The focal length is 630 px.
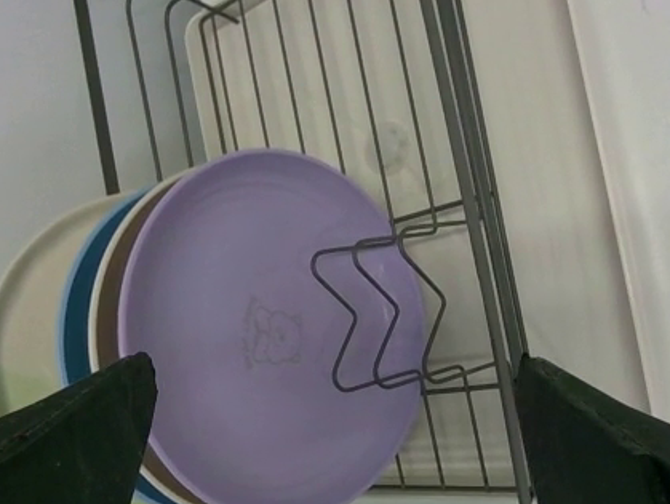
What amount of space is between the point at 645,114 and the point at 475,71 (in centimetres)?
10.4

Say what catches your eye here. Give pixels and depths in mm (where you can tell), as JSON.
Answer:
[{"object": "dish rack", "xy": [480, 244]}, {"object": "blue plate", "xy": [79, 308], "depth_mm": 304}, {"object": "cream plate", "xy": [23, 332], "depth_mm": 355}]

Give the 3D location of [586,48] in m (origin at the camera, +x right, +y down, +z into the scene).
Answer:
(0.147, -0.119, 0.367)

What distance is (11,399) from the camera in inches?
13.67

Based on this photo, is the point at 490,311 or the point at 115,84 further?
the point at 115,84

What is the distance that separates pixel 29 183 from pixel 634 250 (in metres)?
0.439

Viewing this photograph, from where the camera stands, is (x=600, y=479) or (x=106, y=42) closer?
(x=600, y=479)

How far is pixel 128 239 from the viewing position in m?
0.296

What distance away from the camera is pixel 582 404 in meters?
0.104

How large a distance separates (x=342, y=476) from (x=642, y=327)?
18.9 centimetres

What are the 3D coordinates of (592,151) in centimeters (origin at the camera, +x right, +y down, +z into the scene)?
(14.9, -5.8, 35.9)

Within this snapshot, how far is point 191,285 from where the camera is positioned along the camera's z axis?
0.308 meters

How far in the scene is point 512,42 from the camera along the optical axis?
1.261 ft

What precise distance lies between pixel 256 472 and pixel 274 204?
14.0 cm

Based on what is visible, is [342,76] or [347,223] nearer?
[347,223]

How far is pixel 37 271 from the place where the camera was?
1.198ft

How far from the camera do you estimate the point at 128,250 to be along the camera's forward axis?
294mm

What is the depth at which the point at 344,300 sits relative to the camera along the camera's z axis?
0.367 metres
